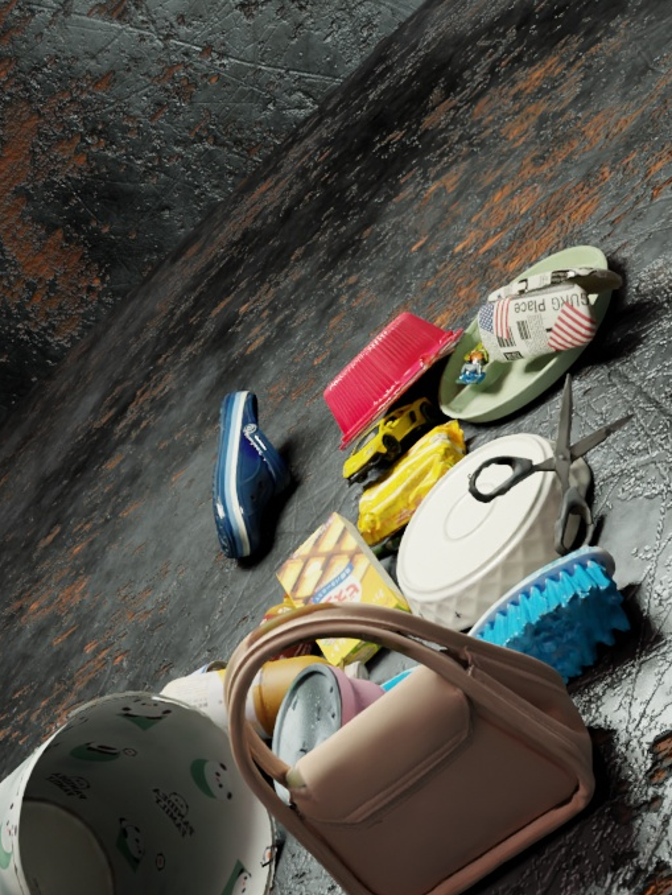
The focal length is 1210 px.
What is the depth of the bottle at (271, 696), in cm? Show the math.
Endpoints: (166, 697), (372, 681)
Actual size: about 18.4 cm
Size in the image = sqrt((372 - 166)^2 + (697 - 681)^2) = 207 px
Distance = focal length * actual size / size in the image = 1210 * 18.4 / 207 = 107.6 cm
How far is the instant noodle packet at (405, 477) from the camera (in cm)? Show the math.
Endpoints: (359, 531), (463, 434)
Actual size: about 14.3 cm
Size in the image = sqrt((463 - 359)^2 + (531 - 434)^2) = 142 px
Distance = focal length * actual size / size in the image = 1210 * 14.3 / 142 = 121.9 cm
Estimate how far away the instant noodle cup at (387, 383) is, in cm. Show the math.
Endpoints: (339, 447), (460, 334)
Actual size: about 18.5 cm
Size in the image = sqrt((460 - 339)^2 + (447 - 334)^2) = 166 px
Distance = focal length * actual size / size in the image = 1210 * 18.5 / 166 = 134.8 cm
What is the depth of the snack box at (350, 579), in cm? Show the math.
Endpoints: (305, 540), (379, 648)
Actual size: about 12.4 cm
Size in the image = sqrt((379 - 305)^2 + (648 - 540)^2) = 131 px
Distance = focal length * actual size / size in the image = 1210 * 12.4 / 131 = 114.5 cm
